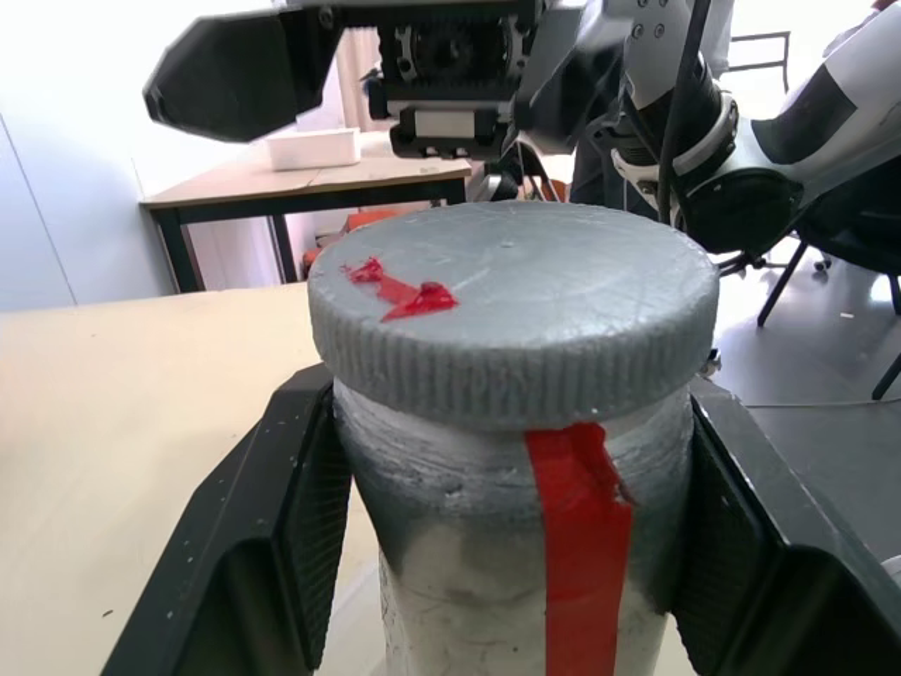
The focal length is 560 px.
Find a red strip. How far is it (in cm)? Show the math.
Location: (577, 565)
Edge pixels: (545, 553), (628, 546)
Size in the image = √((628 − 545)² + (553 − 546)²) = 83 px
Actual size ≈ 1.0 cm
Distance = focal length × actual size / size in the image = 560 × 1.0 / 83 = 6.7 cm
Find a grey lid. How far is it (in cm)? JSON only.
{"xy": [507, 302], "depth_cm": 6.2}
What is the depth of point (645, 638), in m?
0.076
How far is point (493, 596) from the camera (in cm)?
6.8
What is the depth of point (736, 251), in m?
0.336
